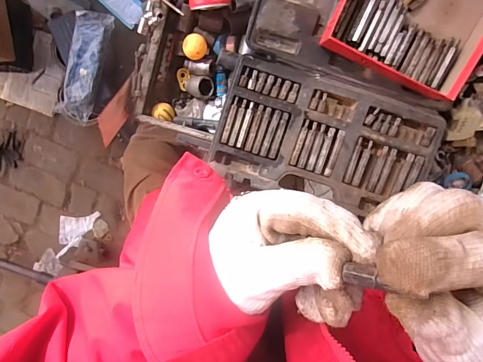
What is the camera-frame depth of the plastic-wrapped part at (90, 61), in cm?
107.6
